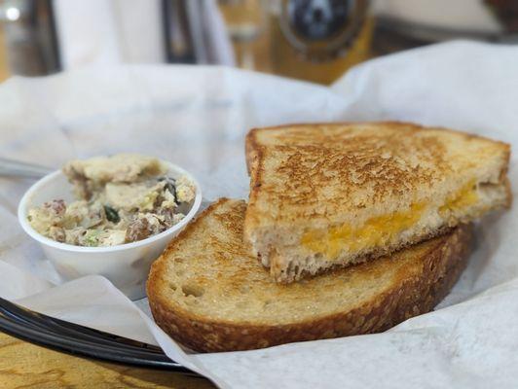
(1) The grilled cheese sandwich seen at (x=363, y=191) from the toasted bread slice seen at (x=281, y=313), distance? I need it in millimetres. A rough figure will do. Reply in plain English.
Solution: Somewhere around 64 millimeters.
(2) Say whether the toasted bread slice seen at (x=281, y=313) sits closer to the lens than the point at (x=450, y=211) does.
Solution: Yes
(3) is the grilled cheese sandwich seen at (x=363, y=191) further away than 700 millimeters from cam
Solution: No
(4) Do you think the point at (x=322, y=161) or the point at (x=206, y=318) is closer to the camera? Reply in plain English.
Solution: The point at (x=206, y=318), it seems.
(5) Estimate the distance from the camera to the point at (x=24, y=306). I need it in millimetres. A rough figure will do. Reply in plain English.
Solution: About 345 millimeters.
